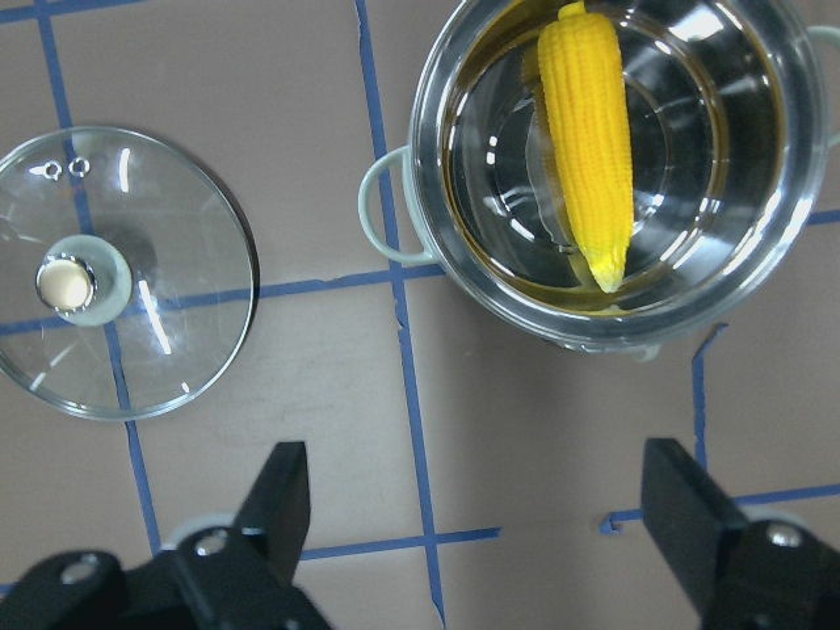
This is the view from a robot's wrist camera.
In gripper-forward terms, how far away is the corn at <579, 53> from the tips? I need it in inches. Digits only.
10.0
What's the vertical misalignment between the gripper heading and the corn at <579, 53>, seen in the wrist cam? I need it in inches. Digits only. Count up as positive.
+5.9
Estimate the left/right move needed to align the gripper with the corn at <579, 53>. I need it in inches. Digits only. Count left as positive.
-2.9
